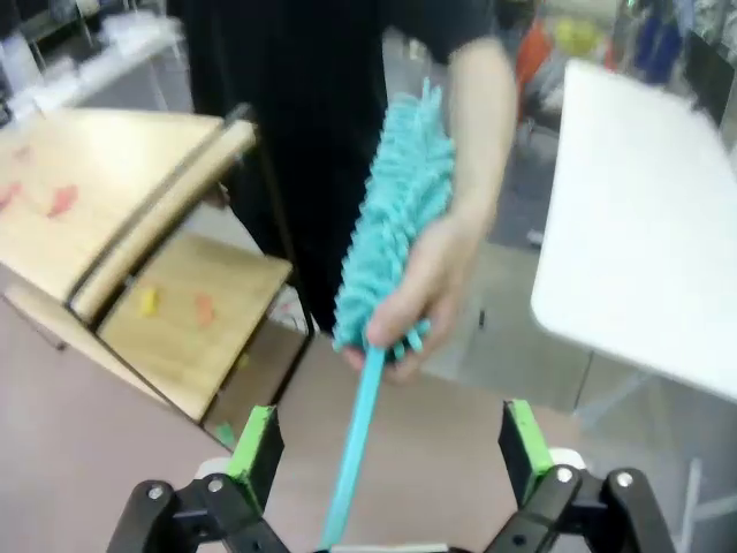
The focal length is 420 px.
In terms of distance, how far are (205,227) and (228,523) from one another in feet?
6.72

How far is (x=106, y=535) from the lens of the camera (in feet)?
1.33

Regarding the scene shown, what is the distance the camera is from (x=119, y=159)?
0.978 ft

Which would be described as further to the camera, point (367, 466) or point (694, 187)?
point (694, 187)

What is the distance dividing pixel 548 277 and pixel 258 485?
63.2 cm

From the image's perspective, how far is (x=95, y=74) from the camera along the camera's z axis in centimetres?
134.2

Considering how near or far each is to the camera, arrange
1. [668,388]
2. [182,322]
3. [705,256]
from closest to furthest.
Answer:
[182,322] < [705,256] < [668,388]

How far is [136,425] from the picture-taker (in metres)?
0.50

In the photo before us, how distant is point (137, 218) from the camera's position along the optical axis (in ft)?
0.80

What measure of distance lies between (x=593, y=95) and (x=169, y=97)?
2.91 m

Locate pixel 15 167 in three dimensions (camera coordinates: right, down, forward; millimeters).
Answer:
(-380, -130, 321)

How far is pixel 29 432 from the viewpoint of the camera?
0.48 meters

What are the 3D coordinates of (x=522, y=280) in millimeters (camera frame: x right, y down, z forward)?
(662, -28, 1679)

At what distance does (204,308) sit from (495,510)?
410 millimetres

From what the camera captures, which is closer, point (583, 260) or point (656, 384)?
point (583, 260)

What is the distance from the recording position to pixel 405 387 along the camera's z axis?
1.740 feet

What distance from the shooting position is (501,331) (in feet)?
5.07

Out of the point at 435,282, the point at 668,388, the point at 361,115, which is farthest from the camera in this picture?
the point at 668,388

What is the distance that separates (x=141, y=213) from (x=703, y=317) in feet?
2.74

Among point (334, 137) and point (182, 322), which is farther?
point (334, 137)

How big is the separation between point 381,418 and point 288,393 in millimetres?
127

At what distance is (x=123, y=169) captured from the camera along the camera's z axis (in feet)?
0.94

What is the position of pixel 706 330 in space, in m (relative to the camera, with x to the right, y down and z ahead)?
(0.606, 0.077, 0.560)
